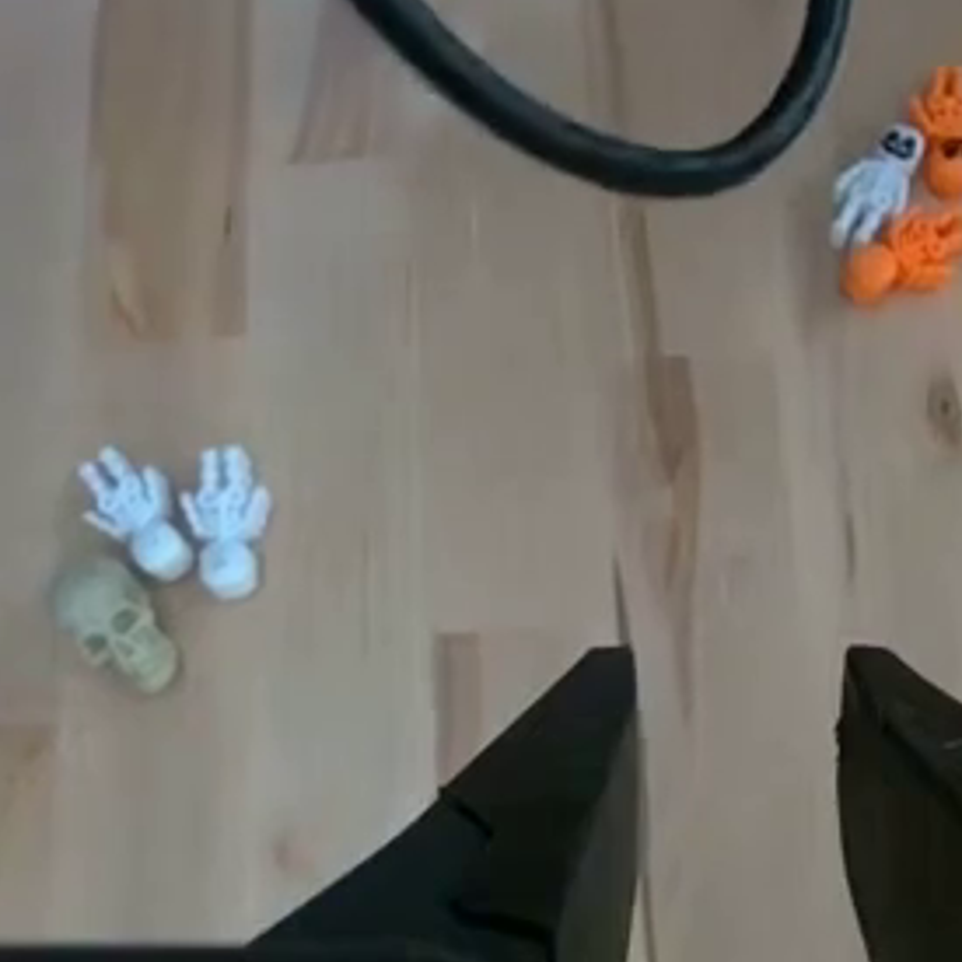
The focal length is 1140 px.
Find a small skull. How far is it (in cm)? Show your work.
Position in the image: (103, 603)
Edge pixels: (69, 567), (165, 687)
Size in pixels = √((165 − 69)² + (687 − 567)²) = 154 px
Physical size ≈ 3.5 cm
Depth = focal length × physical size ÷ size in pixels = 1140 × 3.5 ÷ 154 = 25.9 cm
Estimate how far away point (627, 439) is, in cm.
27.8
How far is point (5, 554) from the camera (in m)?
0.27
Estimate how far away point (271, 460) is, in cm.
27.7
